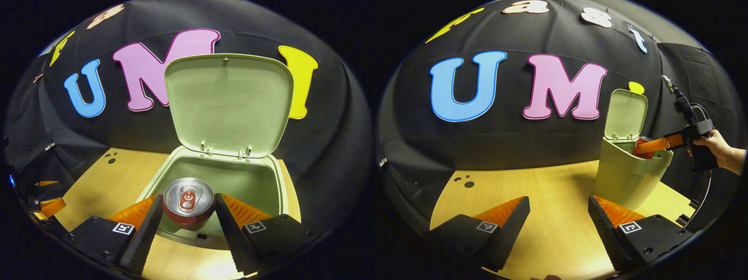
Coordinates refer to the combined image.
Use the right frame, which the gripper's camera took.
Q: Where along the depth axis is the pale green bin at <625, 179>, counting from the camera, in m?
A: 0.29 m from the camera.
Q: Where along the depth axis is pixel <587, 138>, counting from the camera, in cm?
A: Close to 61 cm.
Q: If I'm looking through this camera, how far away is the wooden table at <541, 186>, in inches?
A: The wooden table at <541, 186> sits about 20 in away.
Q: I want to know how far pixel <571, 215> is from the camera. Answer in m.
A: Estimated at 0.36 m.
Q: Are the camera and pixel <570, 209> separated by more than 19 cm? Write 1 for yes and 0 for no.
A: 1
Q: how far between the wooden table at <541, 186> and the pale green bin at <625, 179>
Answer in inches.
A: Roughly 14 in in a straight line.
